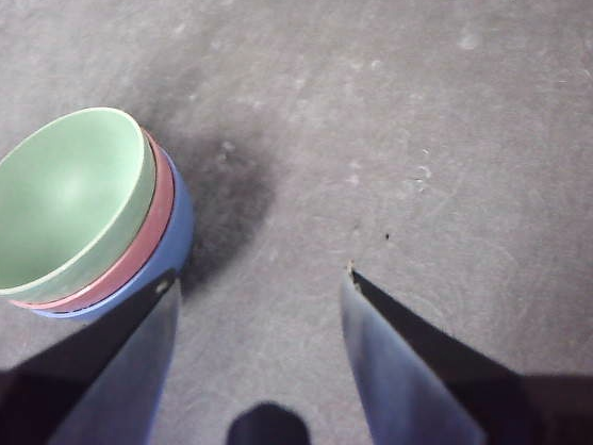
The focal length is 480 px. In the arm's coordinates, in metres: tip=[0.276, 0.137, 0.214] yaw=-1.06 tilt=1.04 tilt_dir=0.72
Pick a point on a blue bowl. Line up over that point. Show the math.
Blue bowl: pixel (170, 253)
Going straight down, the gripper lands at: (368, 421)
Error right in the picture ≈ -0.112 m
Error up in the picture ≈ 0.099 m
Picture right, in the arm's axes = (cos(yaw), sin(yaw)) = (cos(-1.06), sin(-1.06)) = (0.489, -0.872)
Picture up, in the arm's axes = (-sin(yaw), cos(yaw)) = (0.872, 0.489)
Move = error right * picture right + error up * picture up = -0.112 * (0.489, -0.872) + 0.099 * (0.872, 0.489) = (0.032, 0.146) m
New position = tip + move = (0.276, 0.137) + (0.032, 0.146) = (0.308, 0.283) m
Distance to move = sqrt(0.032^2 + 0.146^2) = 0.149 m
Lined up before moving (within 0.02 m)? 0.149 >= 0.02, so no
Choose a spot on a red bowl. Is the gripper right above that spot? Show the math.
Red bowl: pixel (149, 236)
Going straight down, the gripper lands at: (368, 421)
Error right in the picture ≈ -0.113 m
Error up in the picture ≈ 0.098 m
Picture right, in the arm's axes = (cos(yaw), sin(yaw)) = (cos(-1.06), sin(-1.06)) = (0.489, -0.872)
Picture up, in the arm's axes = (-sin(yaw), cos(yaw)) = (0.872, 0.489)
Move = error right * picture right + error up * picture up = -0.113 * (0.489, -0.872) + 0.098 * (0.872, 0.489) = (0.030, 0.146) m
New position = tip + move = (0.276, 0.137) + (0.030, 0.146) = (0.306, 0.283) m
Distance to move = sqrt(0.030^2 + 0.146^2) = 0.149 m
Lined up (within 0.02 m)? 0.149 >= 0.02, so no
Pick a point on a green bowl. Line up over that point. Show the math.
Green bowl: pixel (59, 210)
Going straight down, the gripper lands at: (368, 421)
Error right in the picture ≈ -0.221 m
Error up in the picture ≈ 0.160 m
Picture right, in the arm's axes = (cos(yaw), sin(yaw)) = (cos(-1.06), sin(-1.06)) = (0.489, -0.872)
Picture up, in the arm's axes = (-sin(yaw), cos(yaw)) = (0.872, 0.489)
Move = error right * picture right + error up * picture up = -0.221 * (0.489, -0.872) + 0.160 * (0.872, 0.489) = (0.031, 0.271) m
New position = tip + move = (0.276, 0.137) + (0.031, 0.271) = (0.307, 0.408) m
Distance to move = sqrt(0.031^2 + 0.271^2) = 0.273 m
Lined up before moving (within 0.02 m)? 0.273 >= 0.02, so no
